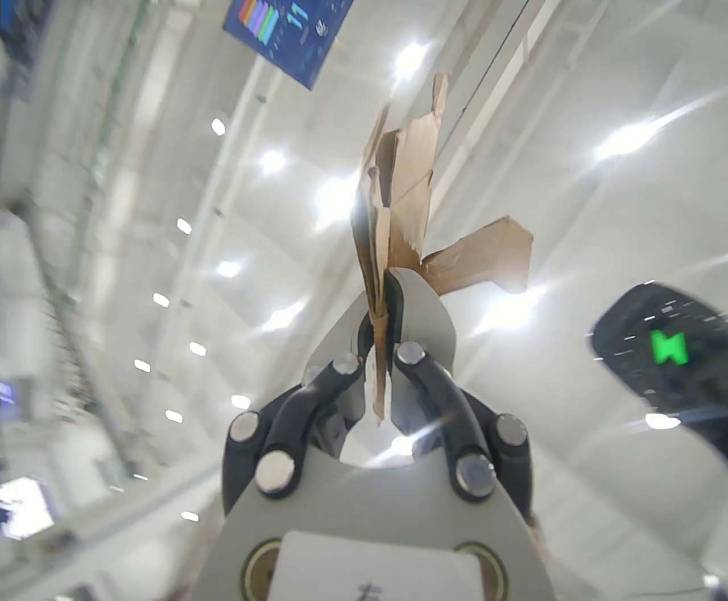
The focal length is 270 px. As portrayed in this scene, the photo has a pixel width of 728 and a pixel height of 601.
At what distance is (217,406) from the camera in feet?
21.768

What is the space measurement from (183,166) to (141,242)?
7.005 feet

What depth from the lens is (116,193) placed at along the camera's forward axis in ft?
17.668

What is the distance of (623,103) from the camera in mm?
3985

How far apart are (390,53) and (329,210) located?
2.677m

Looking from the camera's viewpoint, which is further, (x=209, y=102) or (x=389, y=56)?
(x=209, y=102)

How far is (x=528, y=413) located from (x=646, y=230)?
13.824ft

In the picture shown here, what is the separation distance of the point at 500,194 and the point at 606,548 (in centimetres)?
717.9

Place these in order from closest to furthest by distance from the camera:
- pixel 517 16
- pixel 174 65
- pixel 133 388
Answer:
pixel 517 16 → pixel 174 65 → pixel 133 388

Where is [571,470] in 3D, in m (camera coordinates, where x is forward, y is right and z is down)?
(5.249, 3.961, 3.699)

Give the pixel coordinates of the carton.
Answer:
(402,188)

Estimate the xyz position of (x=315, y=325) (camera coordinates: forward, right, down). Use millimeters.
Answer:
(6739, -1395, 961)

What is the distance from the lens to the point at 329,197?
5.269 metres

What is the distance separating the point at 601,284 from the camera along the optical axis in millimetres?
5171

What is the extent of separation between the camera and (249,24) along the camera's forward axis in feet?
7.355

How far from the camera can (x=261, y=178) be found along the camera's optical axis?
16.011 ft

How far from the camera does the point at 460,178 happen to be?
17.911 ft

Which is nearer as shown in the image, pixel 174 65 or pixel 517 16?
pixel 517 16
